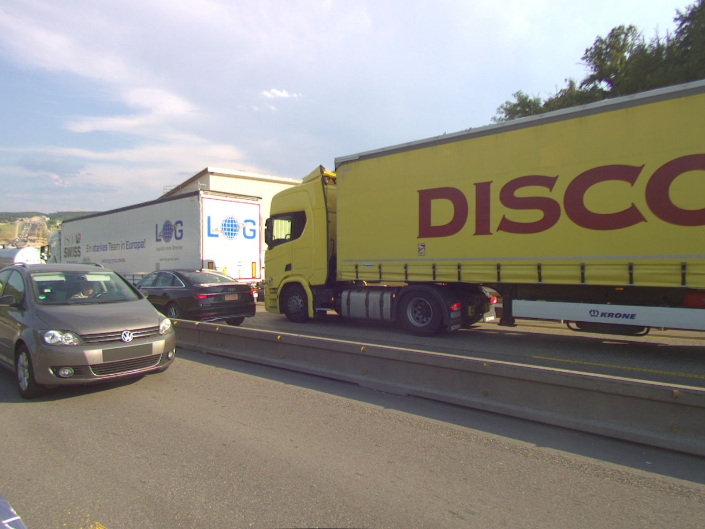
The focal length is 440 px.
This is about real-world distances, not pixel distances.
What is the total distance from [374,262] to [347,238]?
3.09ft

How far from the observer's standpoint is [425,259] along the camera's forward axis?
9132 millimetres

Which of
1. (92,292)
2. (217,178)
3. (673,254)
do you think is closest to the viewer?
(673,254)

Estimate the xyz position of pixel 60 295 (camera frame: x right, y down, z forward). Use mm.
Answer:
(-4689, 478, 6767)

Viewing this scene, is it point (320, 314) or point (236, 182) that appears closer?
point (320, 314)

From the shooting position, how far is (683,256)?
6.67 meters

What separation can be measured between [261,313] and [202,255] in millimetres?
5153

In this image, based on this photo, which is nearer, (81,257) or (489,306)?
(489,306)

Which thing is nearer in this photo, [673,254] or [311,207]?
[673,254]

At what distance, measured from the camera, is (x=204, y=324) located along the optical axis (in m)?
7.59

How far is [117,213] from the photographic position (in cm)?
1805

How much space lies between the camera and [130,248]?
1721 centimetres

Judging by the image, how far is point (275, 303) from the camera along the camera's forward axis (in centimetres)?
1214

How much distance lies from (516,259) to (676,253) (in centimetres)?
224

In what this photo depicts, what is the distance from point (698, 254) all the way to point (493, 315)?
4.61 m

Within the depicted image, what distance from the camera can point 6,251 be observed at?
3373 cm

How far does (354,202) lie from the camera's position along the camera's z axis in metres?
10.3

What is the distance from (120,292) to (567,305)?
8.89 m

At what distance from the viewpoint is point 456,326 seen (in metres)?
9.14

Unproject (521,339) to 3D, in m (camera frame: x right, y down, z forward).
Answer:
(3.17, 1.37, 8.52)

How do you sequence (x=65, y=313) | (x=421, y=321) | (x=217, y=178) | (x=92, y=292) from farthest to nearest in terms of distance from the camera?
(x=217, y=178) > (x=421, y=321) > (x=92, y=292) > (x=65, y=313)

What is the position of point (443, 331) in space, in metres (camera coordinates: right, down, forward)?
(1.89, 1.37, 9.37)

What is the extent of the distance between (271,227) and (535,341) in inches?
289
